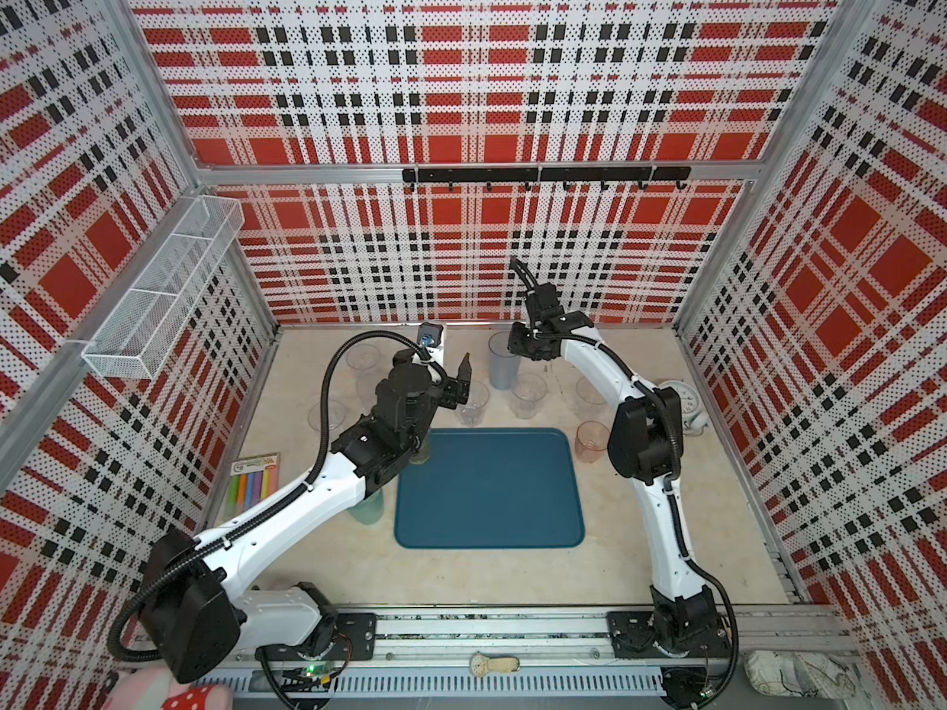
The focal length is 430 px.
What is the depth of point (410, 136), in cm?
87.0
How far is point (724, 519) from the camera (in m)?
0.908
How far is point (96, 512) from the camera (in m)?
0.677
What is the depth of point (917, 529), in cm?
63.6
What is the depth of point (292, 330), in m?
1.251
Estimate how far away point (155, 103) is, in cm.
79.0
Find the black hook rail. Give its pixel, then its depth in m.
(640, 174), 0.903 m
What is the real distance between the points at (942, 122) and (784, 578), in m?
0.782
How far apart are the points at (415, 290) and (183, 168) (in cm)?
57.8
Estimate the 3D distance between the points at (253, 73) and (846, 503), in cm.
129.4
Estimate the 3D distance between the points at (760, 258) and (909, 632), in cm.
70.7
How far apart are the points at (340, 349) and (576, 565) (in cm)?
60.4
